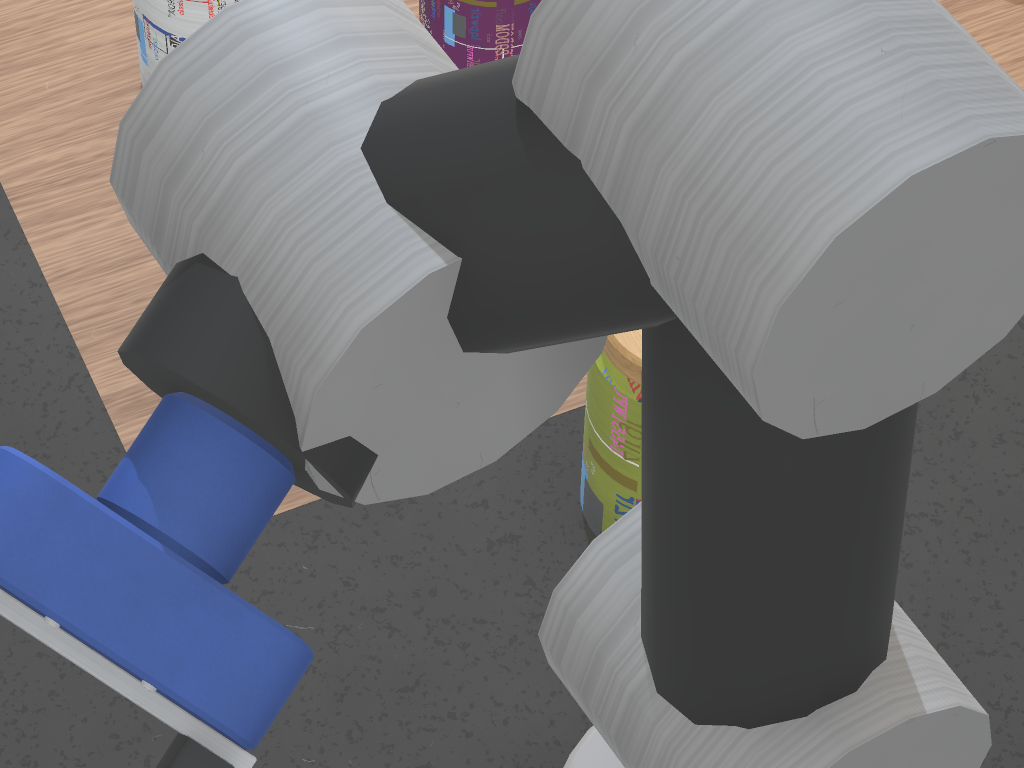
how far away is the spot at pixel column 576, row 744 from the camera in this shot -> approximately 1.29 meters
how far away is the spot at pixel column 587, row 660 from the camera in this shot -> approximately 1.14 meters
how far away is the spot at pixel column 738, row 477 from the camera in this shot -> approximately 0.97 meters
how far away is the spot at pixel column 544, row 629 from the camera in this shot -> approximately 1.16 meters
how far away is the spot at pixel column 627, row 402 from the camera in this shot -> approximately 1.25 meters
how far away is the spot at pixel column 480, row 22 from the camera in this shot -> approximately 1.43 meters
